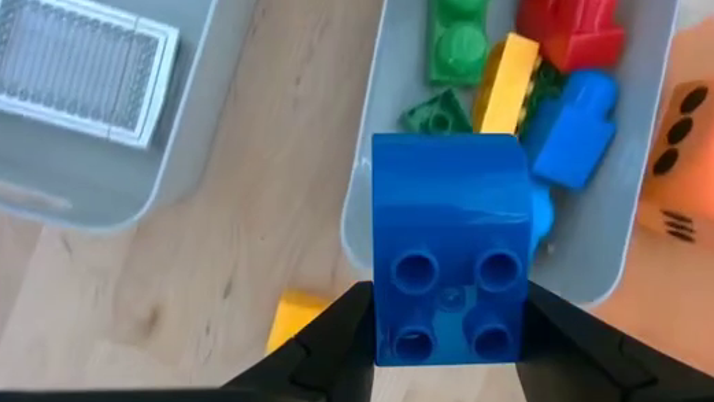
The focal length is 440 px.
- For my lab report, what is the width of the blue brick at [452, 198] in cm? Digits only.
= 3.2
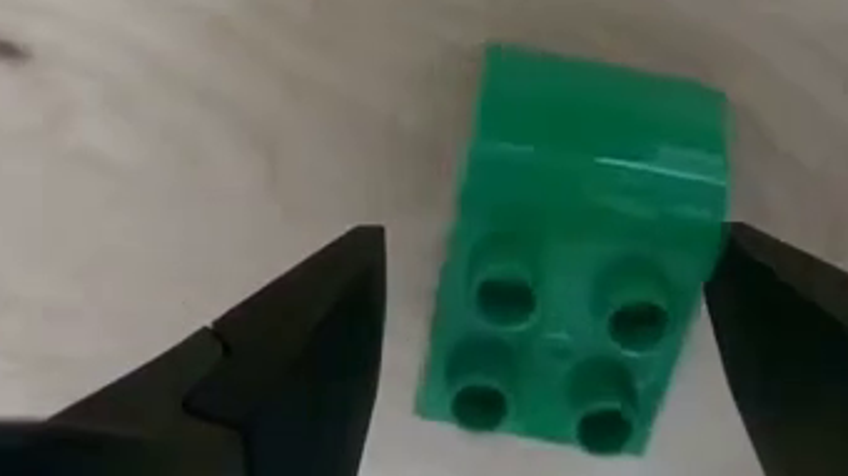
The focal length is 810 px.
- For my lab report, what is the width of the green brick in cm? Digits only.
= 3.0
